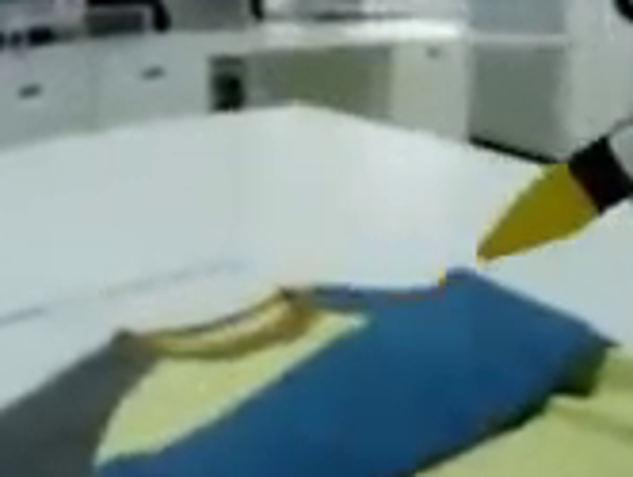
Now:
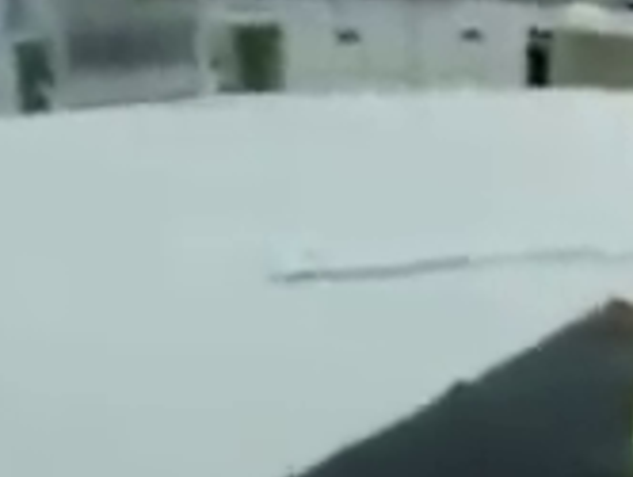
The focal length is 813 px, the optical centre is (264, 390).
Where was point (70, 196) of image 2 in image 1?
out of view
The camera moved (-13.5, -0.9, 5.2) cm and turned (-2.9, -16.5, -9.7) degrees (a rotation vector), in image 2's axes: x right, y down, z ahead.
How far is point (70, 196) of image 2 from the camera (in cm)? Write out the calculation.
In image 1: out of view, so can't triangulate
Depth by eye ≈ 64.9 cm
